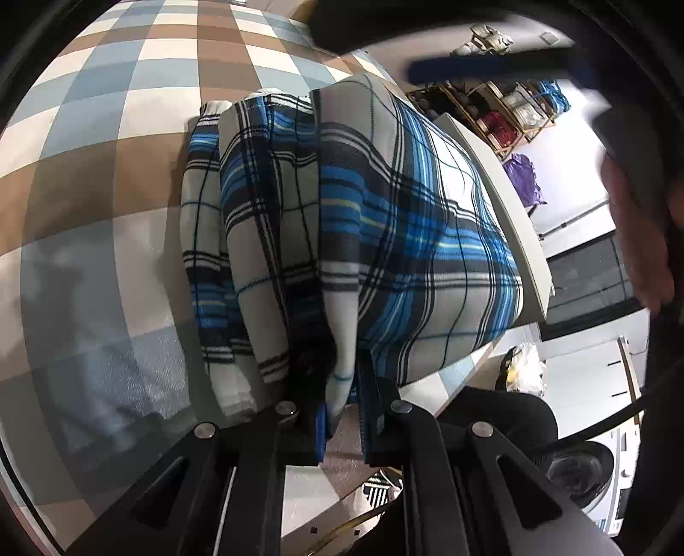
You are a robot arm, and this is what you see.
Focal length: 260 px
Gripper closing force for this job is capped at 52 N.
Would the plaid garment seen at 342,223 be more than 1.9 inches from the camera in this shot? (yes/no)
yes
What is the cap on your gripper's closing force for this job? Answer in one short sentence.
My gripper's closing force is capped at 52 N.
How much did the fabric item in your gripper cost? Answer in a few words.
Can't tell from the photo.
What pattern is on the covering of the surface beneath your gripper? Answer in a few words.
Large checks.
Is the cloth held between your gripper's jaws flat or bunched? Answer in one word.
Bunched
